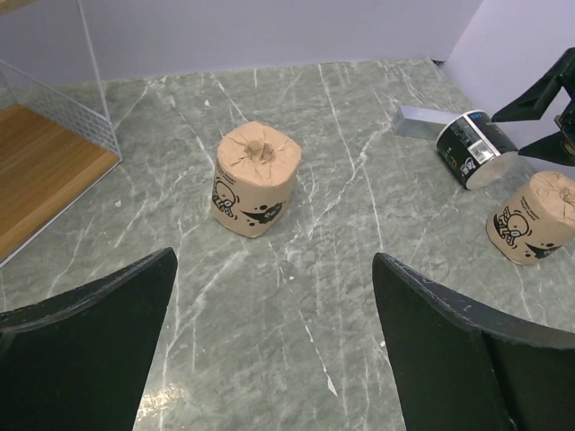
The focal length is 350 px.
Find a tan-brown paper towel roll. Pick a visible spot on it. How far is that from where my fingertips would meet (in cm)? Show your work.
Where the fingertips would meet: at (272, 259), depth ≈ 14.9 cm
Tan-brown paper towel roll: at (258, 157), depth ≈ 43.6 cm
Ahead = object depth − fingertip depth = 43.6 − 14.9 = 28.7 cm
Right of the fingertips ≈ -2.9 cm
Down from the fingertips ≈ -9.2 cm
Total distance = √(ahead² + right² + down²) = √(28.7² + (-2.9)² + (-9.2)²) = 30.3 cm
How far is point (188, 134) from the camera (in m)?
0.579
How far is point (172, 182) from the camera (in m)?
0.519
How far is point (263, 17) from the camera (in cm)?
64.5
